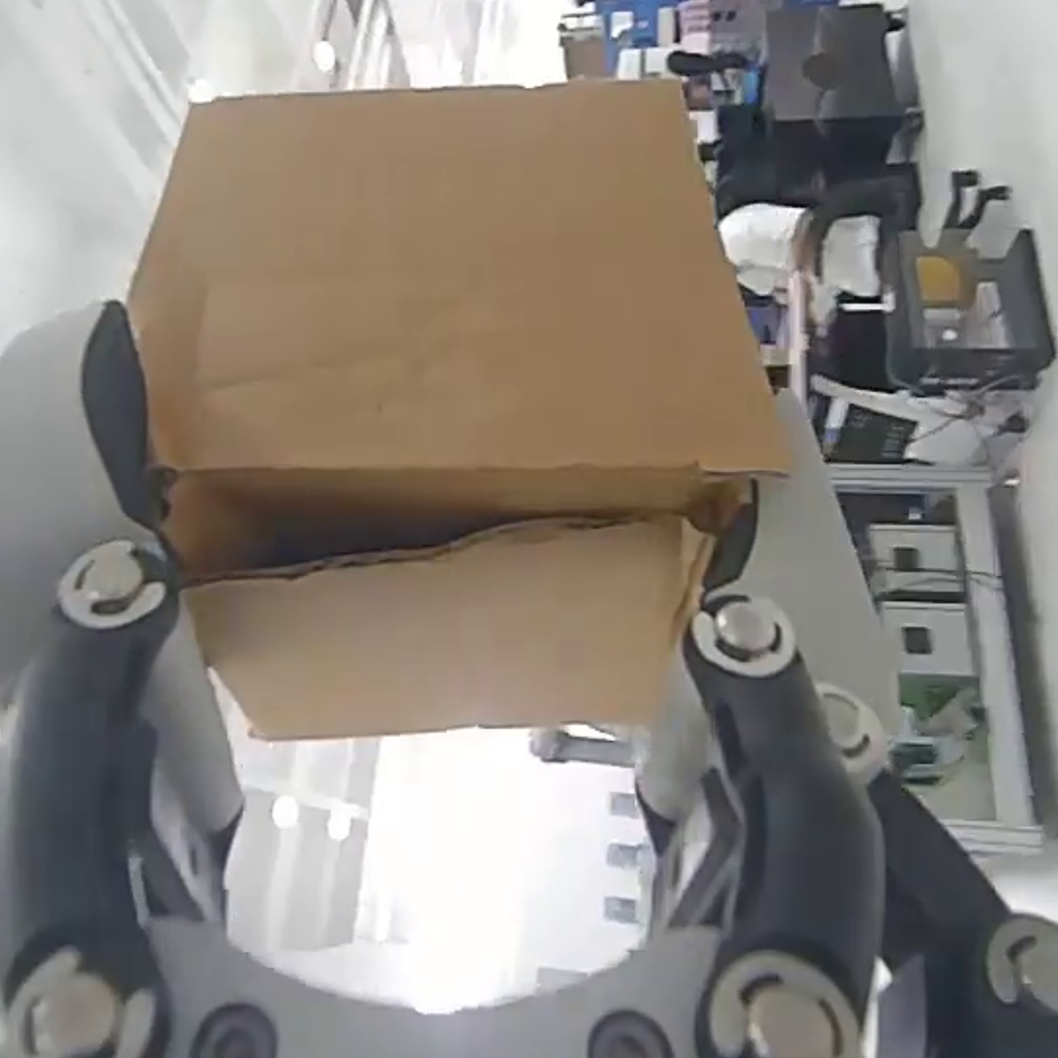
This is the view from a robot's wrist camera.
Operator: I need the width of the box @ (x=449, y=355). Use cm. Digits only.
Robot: 7.2
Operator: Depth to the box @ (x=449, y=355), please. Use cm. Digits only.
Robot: 11.4
